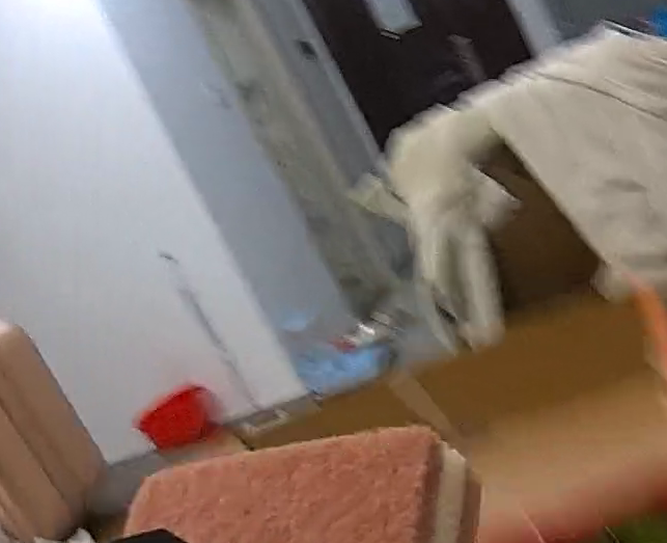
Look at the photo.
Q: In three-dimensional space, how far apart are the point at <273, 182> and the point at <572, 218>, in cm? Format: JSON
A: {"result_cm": 259.1}
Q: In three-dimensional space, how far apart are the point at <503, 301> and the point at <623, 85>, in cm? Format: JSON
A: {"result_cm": 38.0}
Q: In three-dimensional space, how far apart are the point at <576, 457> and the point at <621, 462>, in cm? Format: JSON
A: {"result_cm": 3.7}
